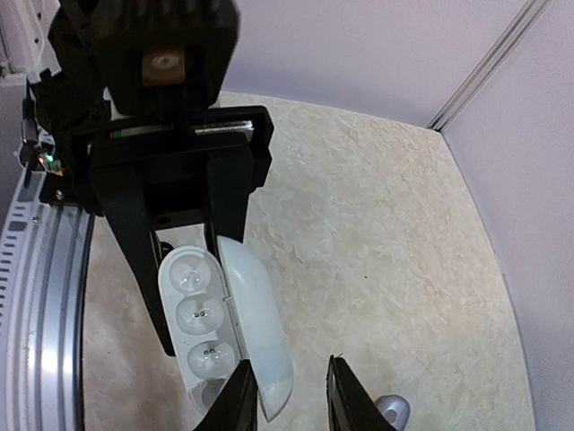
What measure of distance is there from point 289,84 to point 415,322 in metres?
0.500

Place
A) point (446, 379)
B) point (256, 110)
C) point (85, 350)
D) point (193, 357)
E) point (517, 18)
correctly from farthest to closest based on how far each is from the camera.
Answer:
point (517, 18)
point (446, 379)
point (85, 350)
point (256, 110)
point (193, 357)

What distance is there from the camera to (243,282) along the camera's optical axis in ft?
0.312

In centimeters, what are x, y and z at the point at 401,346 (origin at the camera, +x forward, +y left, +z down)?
(37.3, -15.5, 18.0)

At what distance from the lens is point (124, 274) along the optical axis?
31.5cm

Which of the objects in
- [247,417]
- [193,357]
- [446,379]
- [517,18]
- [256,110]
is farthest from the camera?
[517,18]

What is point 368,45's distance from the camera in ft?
1.712

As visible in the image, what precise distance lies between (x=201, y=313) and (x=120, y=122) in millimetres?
90

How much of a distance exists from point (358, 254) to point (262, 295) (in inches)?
13.86

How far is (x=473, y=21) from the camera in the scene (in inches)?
18.26

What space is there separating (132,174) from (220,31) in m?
0.071

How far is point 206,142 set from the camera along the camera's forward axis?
0.124 metres

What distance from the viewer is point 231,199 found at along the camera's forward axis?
0.121m

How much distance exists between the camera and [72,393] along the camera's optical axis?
0.748 ft

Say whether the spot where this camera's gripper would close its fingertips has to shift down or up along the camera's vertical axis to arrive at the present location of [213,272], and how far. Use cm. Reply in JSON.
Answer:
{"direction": "up", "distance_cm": 3.2}

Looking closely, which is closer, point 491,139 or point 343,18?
point 343,18

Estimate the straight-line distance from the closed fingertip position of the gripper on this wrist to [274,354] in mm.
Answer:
12

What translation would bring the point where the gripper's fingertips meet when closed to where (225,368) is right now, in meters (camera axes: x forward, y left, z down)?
(0.003, 0.023, 0.001)

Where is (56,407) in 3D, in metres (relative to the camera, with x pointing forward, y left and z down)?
(0.213, 0.245, 0.203)

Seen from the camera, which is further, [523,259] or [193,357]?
[523,259]

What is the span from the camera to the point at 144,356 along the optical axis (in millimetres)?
279

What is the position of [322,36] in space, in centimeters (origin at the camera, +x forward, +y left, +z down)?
(49.8, -6.3, -32.8)

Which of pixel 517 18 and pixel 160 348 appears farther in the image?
pixel 517 18

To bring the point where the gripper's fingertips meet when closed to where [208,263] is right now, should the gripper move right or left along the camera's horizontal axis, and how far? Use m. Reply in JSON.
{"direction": "left", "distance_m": 0.030}

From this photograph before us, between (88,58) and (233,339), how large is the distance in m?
0.206

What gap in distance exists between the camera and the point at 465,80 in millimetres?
607

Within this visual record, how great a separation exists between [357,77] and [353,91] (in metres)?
0.038
